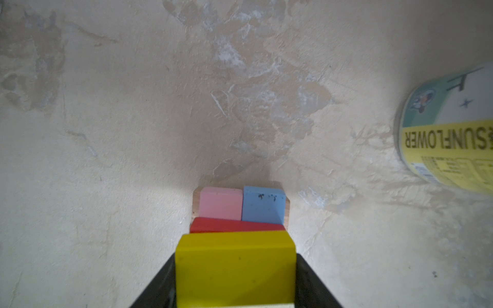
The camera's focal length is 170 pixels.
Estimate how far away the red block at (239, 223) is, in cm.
11.2
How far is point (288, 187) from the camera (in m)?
0.146
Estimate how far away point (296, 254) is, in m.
0.089
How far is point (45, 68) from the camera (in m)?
0.147
